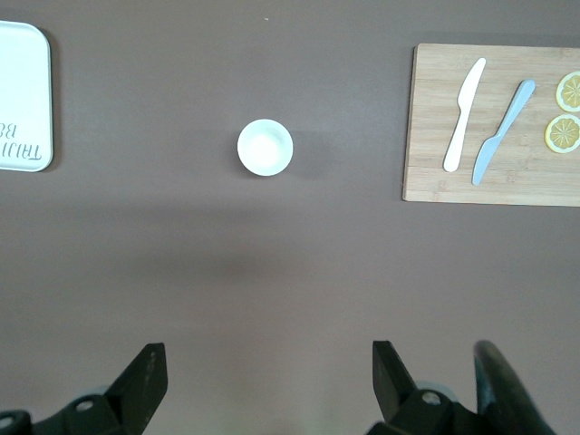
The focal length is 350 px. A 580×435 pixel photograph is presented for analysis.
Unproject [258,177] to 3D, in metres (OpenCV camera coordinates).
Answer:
(-0.054, -0.067, 0.566)

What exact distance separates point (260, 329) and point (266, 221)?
7.55 inches

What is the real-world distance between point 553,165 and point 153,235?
65.4 centimetres

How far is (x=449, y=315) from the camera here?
0.61 meters

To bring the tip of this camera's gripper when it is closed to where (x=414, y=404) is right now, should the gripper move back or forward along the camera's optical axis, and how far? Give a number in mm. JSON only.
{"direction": "back", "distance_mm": 62}

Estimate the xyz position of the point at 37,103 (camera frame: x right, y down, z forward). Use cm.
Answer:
(-39.9, -18.1, 54.4)

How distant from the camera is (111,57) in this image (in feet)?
1.76

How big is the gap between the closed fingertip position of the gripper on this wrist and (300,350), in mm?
486

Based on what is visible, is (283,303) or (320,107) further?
(283,303)

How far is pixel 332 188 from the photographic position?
0.57 m

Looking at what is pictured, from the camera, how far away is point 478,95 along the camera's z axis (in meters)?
0.53

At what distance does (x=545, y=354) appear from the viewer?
2.031 ft

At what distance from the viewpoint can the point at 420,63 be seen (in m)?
0.52

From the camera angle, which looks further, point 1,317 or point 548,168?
point 1,317

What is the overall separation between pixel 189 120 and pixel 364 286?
39.6 centimetres

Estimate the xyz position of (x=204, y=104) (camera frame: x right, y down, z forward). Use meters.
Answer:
(-0.137, -0.179, 0.547)

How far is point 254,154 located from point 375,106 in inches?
8.03

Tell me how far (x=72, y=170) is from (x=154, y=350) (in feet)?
1.76

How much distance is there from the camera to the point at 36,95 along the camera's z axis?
54.2 cm

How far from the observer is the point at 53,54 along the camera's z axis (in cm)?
53.4

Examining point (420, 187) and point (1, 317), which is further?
point (1, 317)

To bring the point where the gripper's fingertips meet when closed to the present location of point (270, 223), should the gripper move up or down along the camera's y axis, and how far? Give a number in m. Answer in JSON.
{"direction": "up", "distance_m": 0.052}

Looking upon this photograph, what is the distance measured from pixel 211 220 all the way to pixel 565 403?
71.7 centimetres

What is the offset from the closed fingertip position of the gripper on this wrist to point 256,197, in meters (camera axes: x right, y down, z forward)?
(-0.048, -0.095, 0.408)

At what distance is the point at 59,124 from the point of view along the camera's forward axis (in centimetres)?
55.2
